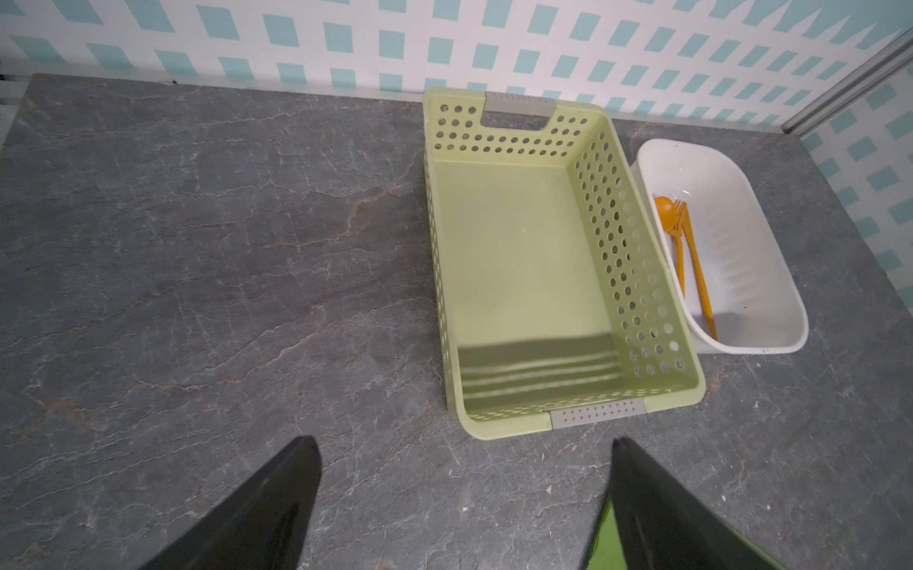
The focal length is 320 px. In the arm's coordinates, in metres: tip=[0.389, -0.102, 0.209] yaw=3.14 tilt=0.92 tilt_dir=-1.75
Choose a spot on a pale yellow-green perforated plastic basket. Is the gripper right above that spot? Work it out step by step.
Pale yellow-green perforated plastic basket: at (566, 345)
Going straight down, the gripper lands at: (407, 444)
Error right in the image ≈ 0.158 m
Error up in the image ≈ 0.084 m
Image right, in the arm's axes = (cos(yaw), sin(yaw)) = (cos(3.14), sin(3.14)) = (-1.000, 0.002)
Image up, in the arm's axes = (-sin(yaw), cos(yaw)) = (-0.002, -1.000)
Move = error right × image right + error up × image up = 0.158 × (-1.000, 0.002) + 0.084 × (-0.002, -1.000) = (-0.158, -0.084) m
Goal = tip + move = (0.389, -0.102) + (-0.158, -0.084) = (0.231, -0.186) m
Distance to move = √((-0.158)² + (-0.084)²) = 0.179 m
Lined up (within 0.02 m)? 0.179 ≥ 0.02, so no
